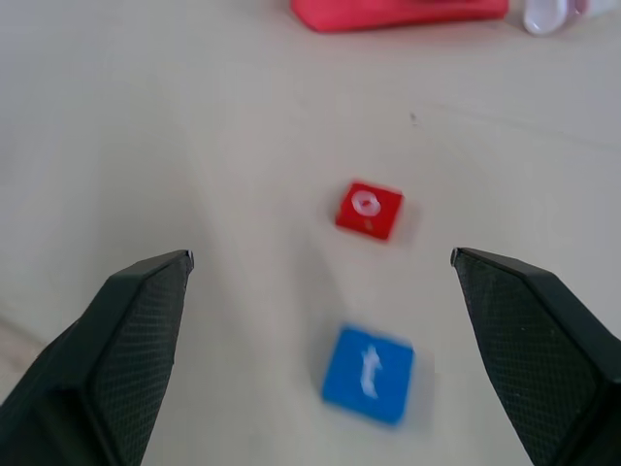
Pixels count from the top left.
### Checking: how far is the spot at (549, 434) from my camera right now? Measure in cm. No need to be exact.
6 cm.

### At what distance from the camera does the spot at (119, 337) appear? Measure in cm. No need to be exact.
6 cm.

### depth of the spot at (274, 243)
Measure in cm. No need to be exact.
20 cm.

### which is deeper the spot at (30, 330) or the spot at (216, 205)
The spot at (216, 205).

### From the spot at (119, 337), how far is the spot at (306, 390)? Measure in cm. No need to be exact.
10 cm.

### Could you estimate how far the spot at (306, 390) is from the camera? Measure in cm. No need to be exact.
15 cm.

